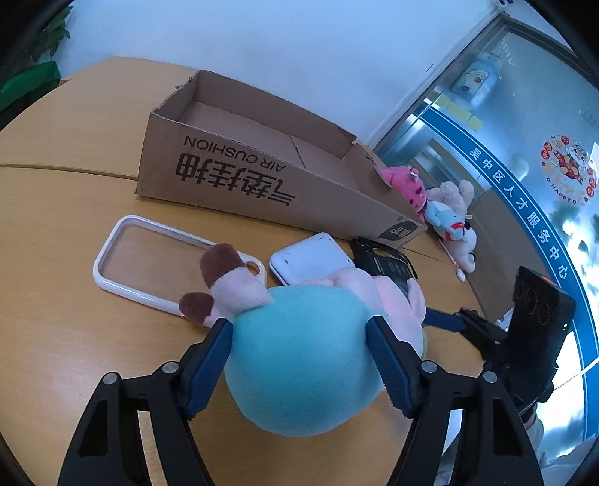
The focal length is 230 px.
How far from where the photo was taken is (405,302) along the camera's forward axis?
159mm

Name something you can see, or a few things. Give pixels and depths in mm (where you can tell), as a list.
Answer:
- table (56, 269)
- white phone case (149, 258): 164 mm
- plush toy (299, 355): 96 mm
- cardboard box (262, 165): 199 mm

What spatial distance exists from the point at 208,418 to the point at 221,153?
210 mm

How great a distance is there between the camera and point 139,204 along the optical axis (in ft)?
0.611

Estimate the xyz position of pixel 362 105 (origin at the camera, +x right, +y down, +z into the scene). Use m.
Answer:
(0.313, -0.757, 0.921)

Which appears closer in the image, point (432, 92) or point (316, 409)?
point (316, 409)

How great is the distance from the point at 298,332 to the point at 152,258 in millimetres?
144

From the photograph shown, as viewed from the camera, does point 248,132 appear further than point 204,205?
Yes

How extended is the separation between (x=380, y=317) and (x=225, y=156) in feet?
0.575

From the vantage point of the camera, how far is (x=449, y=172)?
85.6 cm

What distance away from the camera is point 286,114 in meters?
0.464

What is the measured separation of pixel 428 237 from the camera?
69.1 cm

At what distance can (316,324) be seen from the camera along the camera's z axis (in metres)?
0.104

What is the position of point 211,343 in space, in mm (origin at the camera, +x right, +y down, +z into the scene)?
(-37, 36, 87)

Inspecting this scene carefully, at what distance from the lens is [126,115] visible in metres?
0.242

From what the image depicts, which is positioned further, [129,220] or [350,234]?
[350,234]

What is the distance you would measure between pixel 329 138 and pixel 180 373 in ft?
2.027

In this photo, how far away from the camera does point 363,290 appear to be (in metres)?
0.133
